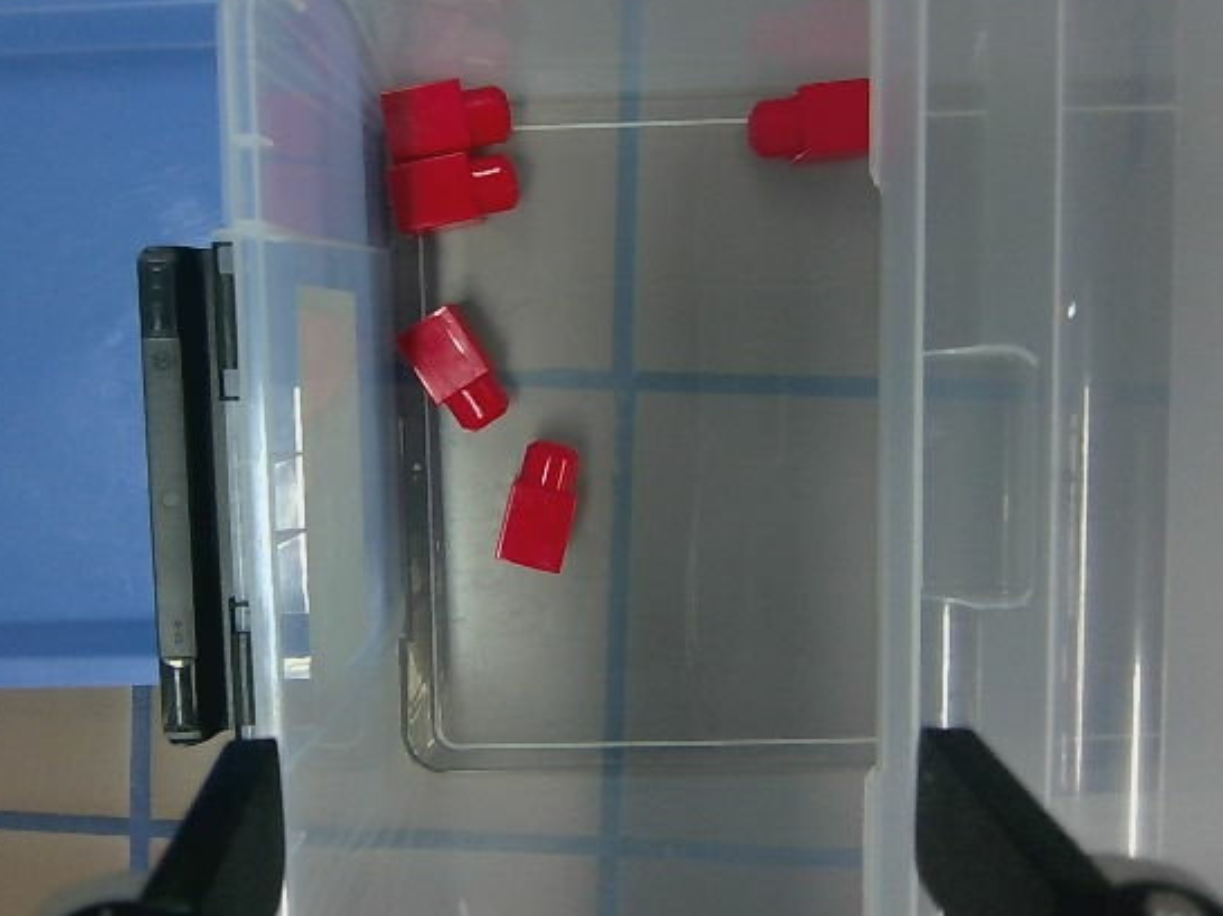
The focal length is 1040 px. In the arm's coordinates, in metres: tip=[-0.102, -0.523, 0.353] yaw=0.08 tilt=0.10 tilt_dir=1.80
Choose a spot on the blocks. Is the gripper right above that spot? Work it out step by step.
Blocks: pixel (540, 505)
Where the gripper would land: (557, 501)
Offset right in the image: about -0.007 m
Offset up in the image: about -0.001 m
Image right, in the arm's axes = (cos(yaw), sin(yaw)) = (cos(0.08), sin(0.08)) = (0.997, 0.080)
Image up, in the arm's axes = (-sin(yaw), cos(yaw)) = (-0.080, 0.997)
Move = offset right * image right + offset up * image up = -0.007 * (0.997, 0.080) + (-0.001) * (-0.080, 0.997) = (-0.007, -0.002) m
Target = tip + move = (-0.102, -0.523) + (-0.007, -0.002) = (-0.109, -0.525) m
Length of the move = sqrt((-0.007)^2 + (-0.002)^2) = 0.007 m
Lined up (within 0.02 m)? 0.007 < 0.02, so yes
